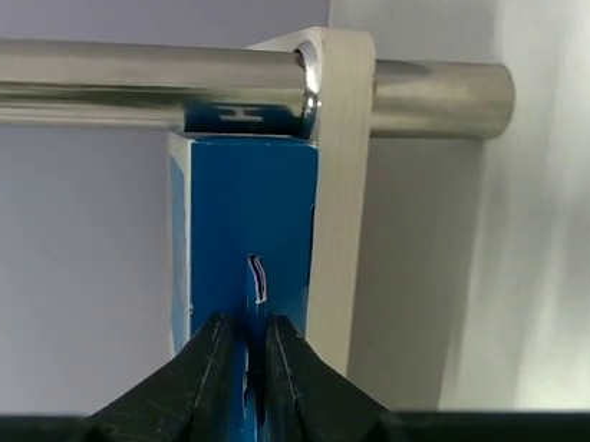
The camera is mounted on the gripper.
Q: Say the depth of the point at (487, 0).
A: 0.20 m
Q: How far from the point at (487, 0) is the point at (3, 81)?
A: 0.16 m
Q: which of the point at (421, 158) and the point at (33, 59) does the camera see from farther away
A: the point at (421, 158)
Q: Does the point at (3, 81) fall at a range of less than 0.07 m from the camera? Answer yes or no.
A: no
Q: Not the pixel distance, the real one: how far is the point at (421, 158) from the point at (211, 402)?
A: 0.17 m
Q: Which sits in front relative to the camera, the point at (185, 409) or the point at (445, 289)?
A: the point at (185, 409)
Q: how far is it the point at (185, 409) to the point at (445, 289)
A: 0.16 m
Q: What's the z-distance of the point at (211, 402) from the camera?
A: 0.10 m
